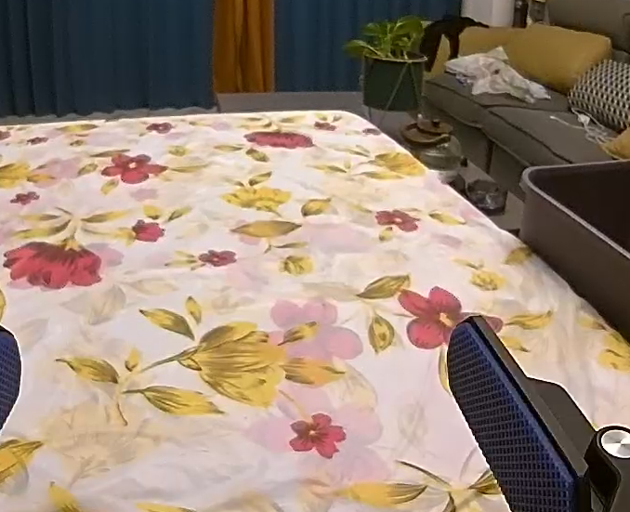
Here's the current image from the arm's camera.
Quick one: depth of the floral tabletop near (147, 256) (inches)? Estimated at 16.6 inches.
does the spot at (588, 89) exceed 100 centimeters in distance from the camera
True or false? True.
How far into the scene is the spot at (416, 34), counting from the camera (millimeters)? 1622 millimeters.
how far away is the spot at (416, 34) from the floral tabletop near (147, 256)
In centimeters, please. Approximately 144.4 centimeters.
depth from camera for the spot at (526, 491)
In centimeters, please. It's roughly 8.2 centimeters from the lens.
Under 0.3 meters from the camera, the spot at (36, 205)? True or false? False.
